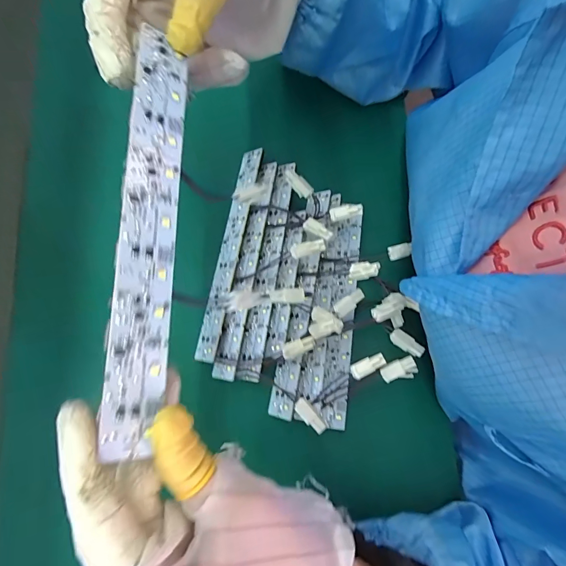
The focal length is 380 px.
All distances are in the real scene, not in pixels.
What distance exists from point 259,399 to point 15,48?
14.31 inches

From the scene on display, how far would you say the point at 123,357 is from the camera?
14.5 centimetres

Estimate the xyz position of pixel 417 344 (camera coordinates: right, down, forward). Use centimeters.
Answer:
(10.5, 4.8, 29.4)

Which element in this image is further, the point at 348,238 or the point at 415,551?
the point at 348,238

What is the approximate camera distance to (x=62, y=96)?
352 millimetres

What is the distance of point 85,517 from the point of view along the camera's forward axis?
119 mm

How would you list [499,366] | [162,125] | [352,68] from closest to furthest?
1. [162,125]
2. [499,366]
3. [352,68]

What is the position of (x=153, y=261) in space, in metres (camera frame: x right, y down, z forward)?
(-0.055, -0.009, 0.160)

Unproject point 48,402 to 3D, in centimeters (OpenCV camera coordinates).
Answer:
(-20.6, 10.5, 32.5)

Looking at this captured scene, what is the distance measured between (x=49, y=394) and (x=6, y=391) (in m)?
0.034

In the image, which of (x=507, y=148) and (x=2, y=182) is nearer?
(x=507, y=148)

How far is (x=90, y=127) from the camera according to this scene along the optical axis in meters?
0.375

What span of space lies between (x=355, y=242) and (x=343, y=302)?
6.7 cm

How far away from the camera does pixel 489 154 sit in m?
0.192

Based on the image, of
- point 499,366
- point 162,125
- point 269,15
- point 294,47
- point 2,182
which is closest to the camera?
point 162,125

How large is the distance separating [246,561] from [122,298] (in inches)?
4.31

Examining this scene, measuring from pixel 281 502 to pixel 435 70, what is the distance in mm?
378

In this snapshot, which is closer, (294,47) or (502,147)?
(502,147)

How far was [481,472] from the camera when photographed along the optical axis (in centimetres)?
30.0

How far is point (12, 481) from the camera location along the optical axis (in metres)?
0.294

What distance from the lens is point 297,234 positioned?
1.070 feet

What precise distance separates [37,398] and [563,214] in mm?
402

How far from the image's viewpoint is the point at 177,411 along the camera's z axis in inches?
5.74
